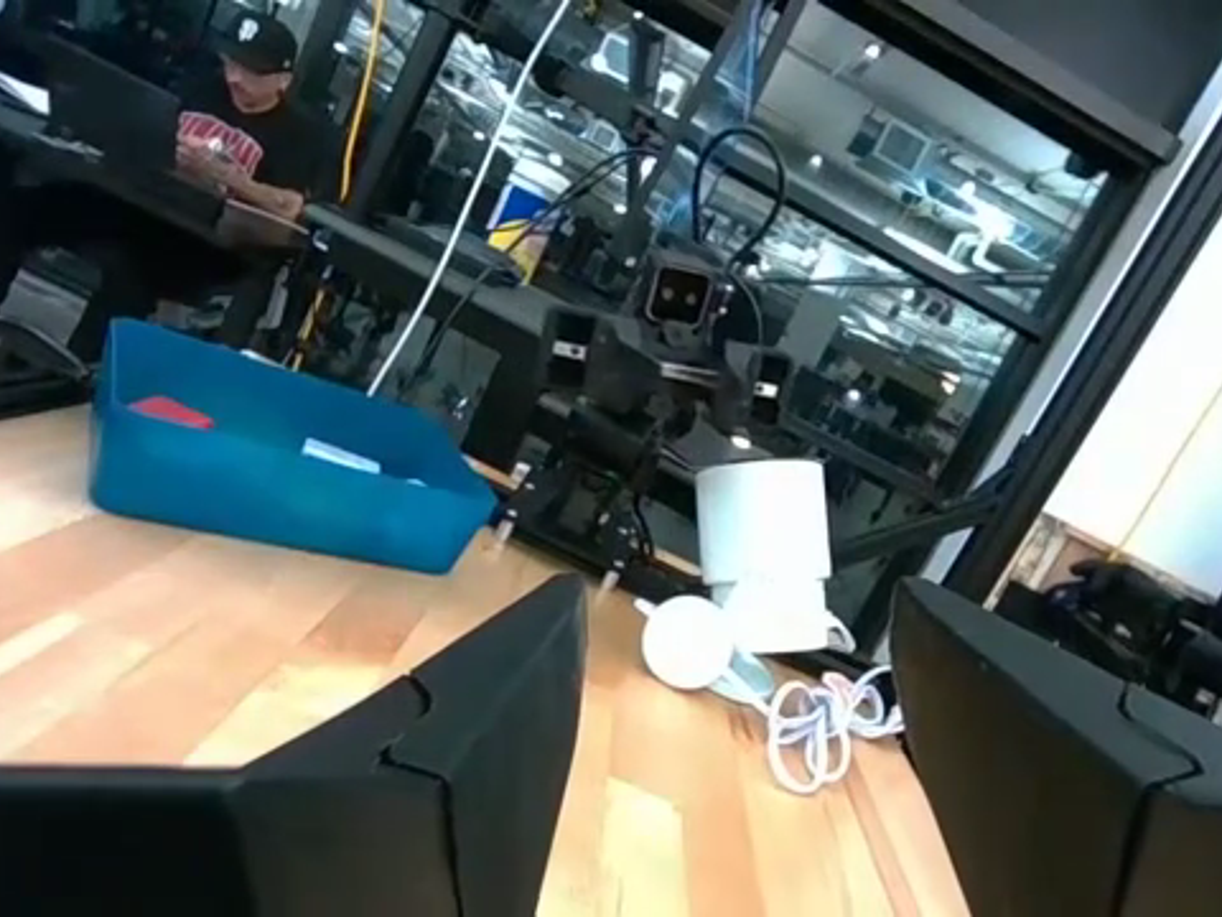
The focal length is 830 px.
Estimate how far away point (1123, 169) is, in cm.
319.7
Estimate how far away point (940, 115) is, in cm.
326.0
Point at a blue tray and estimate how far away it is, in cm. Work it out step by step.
Location: (225, 480)
Edges: (96, 409), (493, 509)
Size in pixels = sqrt((493 - 96)^2 + (509 - 409)^2) = 409 px
Real size: about 25.3 cm
Distance = focal length * real size / size in pixels = 830 * 25.3 / 409 = 51.3 cm
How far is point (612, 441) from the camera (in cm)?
74.6
